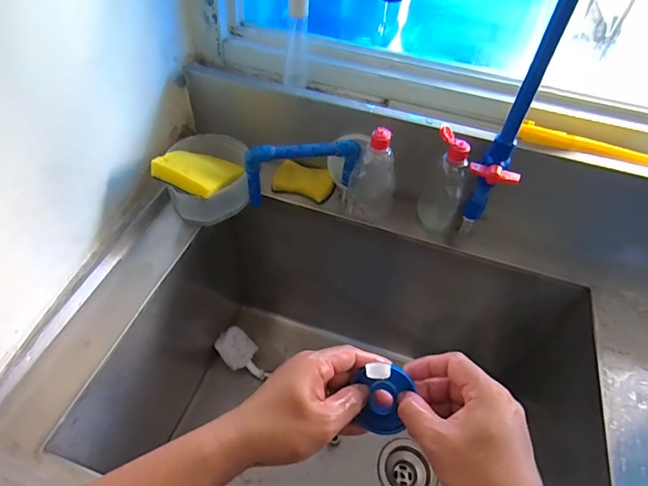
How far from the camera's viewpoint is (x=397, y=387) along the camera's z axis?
14.13 inches

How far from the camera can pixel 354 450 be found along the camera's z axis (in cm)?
84.0

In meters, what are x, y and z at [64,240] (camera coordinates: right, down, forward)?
(-0.340, -0.004, 0.551)

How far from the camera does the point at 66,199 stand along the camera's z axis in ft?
1.776

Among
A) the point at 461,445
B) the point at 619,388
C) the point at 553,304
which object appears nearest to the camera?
the point at 461,445

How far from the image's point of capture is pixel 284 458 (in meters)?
0.306

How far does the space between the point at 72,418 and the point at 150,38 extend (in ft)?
1.726

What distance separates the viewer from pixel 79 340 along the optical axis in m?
0.545

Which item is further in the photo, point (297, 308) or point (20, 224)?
point (297, 308)

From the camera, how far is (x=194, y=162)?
25.92 inches

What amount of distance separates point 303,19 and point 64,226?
456mm

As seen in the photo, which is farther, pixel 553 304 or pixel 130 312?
pixel 553 304

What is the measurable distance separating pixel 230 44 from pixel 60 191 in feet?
1.316

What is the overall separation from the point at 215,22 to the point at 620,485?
85.7 cm

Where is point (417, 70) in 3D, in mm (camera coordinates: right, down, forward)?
(157, -293, 729)

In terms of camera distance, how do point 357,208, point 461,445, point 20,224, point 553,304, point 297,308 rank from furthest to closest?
point 297,308, point 553,304, point 357,208, point 20,224, point 461,445

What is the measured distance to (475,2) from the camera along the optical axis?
2.580ft

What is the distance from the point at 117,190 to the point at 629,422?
2.473ft

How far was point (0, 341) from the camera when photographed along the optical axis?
1.566ft

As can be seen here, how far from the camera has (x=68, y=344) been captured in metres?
0.539

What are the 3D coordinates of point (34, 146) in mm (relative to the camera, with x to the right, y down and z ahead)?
(-322, -107, 467)

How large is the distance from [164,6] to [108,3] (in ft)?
0.418

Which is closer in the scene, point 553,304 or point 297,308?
point 553,304
